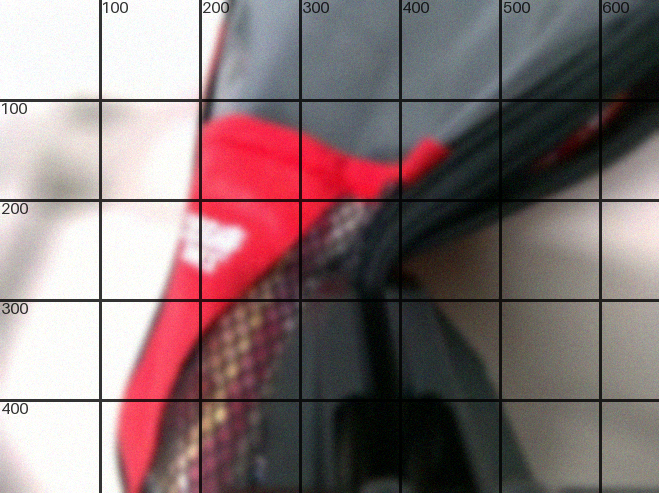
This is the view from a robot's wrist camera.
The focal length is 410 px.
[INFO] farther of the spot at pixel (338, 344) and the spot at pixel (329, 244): the spot at pixel (329, 244)
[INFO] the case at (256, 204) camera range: 10.8 cm
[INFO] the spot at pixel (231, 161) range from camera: 11.7 cm
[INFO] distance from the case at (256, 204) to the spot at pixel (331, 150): 2.5 cm
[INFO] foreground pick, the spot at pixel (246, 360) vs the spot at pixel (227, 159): the spot at pixel (246, 360)
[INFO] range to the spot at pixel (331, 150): 10.8 cm
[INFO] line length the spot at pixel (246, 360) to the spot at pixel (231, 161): 5.7 cm
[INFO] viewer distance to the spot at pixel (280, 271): 10.0 cm
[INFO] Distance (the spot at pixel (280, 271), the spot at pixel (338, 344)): 3.6 cm
